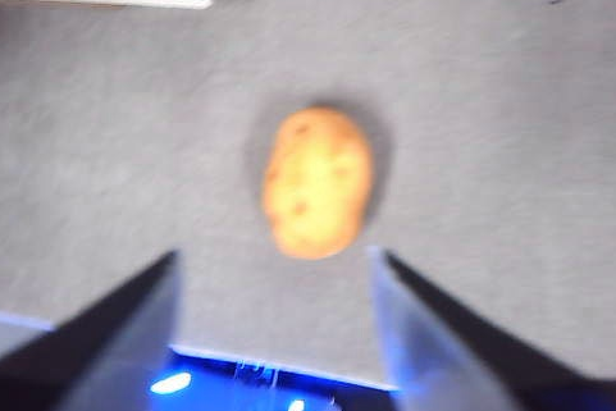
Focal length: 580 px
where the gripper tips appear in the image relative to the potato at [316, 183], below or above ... below
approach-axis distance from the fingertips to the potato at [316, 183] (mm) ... 188
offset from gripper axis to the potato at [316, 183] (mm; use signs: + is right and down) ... (+19, +65)
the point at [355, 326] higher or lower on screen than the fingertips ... lower
